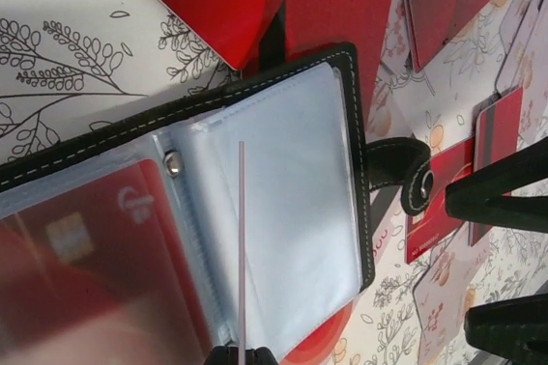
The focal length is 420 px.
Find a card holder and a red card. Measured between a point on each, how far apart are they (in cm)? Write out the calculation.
Card holder: pixel (29, 290), depth ≈ 9.5 cm
Red card: pixel (430, 225), depth ≈ 22.8 cm
Gap in the image plane ≈ 15.5 cm
Depth gap = 22.8 - 9.5 = 13.3 cm
Total distance = √(gap in the image plane² + depth gap²) = √(15.5² + 13.3²) = 20.4 cm
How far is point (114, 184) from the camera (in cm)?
10.1
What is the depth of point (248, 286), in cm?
13.7
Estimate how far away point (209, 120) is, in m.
0.111
